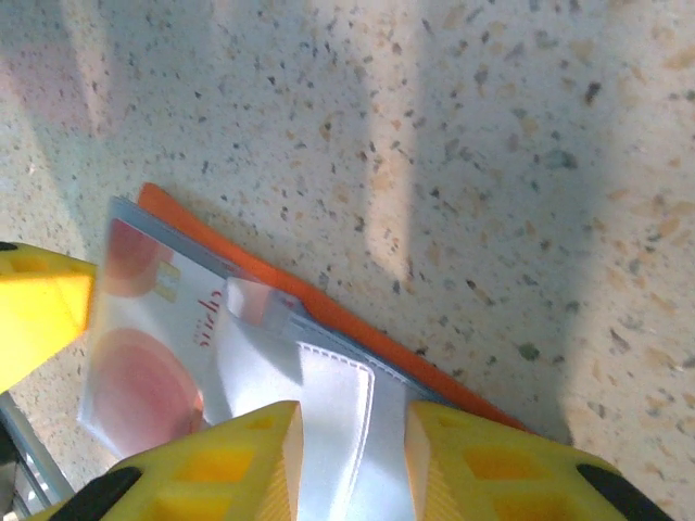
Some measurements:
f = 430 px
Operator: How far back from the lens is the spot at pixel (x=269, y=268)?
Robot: 11.8 cm
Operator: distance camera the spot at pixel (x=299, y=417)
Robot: 8.9 cm
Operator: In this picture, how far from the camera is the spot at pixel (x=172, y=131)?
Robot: 13.8 cm
